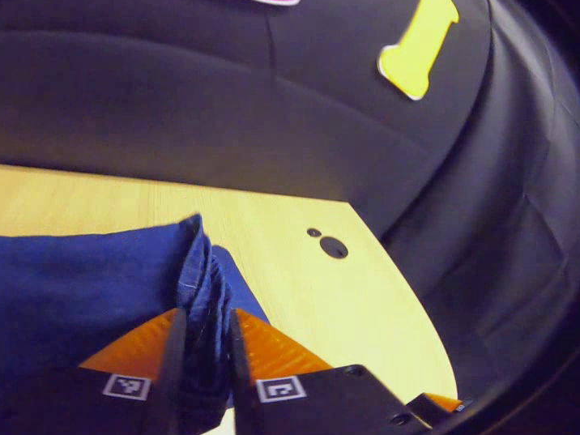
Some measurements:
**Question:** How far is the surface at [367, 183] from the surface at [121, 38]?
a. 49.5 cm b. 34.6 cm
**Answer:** a

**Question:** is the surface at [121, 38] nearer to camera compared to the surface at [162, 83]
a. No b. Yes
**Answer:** b

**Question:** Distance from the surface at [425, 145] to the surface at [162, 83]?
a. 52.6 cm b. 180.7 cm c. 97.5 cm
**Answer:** a

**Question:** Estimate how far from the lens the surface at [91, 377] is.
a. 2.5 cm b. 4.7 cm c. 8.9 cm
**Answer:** b

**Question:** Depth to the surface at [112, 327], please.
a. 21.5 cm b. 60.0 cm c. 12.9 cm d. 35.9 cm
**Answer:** c

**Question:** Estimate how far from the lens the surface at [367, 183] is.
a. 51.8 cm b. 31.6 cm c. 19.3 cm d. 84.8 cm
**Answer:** a

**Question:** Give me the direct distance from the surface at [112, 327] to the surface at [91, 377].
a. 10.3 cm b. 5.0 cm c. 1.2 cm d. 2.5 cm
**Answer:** a

